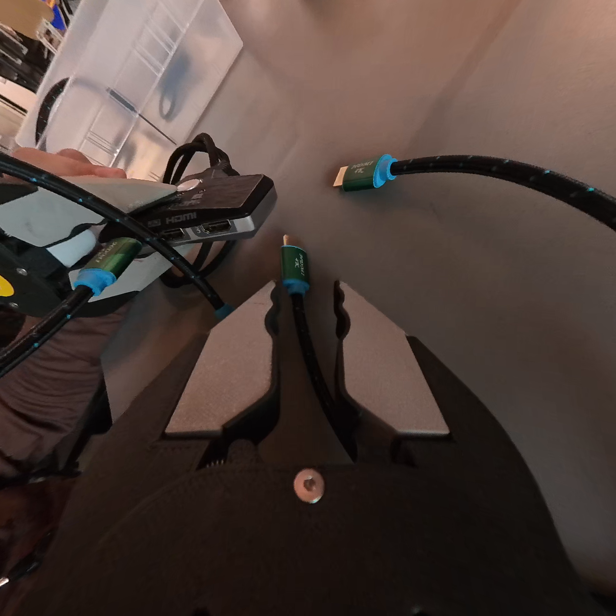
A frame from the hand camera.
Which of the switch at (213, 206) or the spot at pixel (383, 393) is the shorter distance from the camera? The spot at pixel (383, 393).
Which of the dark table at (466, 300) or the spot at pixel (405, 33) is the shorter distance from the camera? The dark table at (466, 300).
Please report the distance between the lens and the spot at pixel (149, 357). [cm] Around 24.8 centimeters.
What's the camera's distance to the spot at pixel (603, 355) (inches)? Around 3.7 inches.
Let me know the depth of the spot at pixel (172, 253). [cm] Around 13.5 centimeters.
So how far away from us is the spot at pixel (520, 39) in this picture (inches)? Around 5.3 inches.
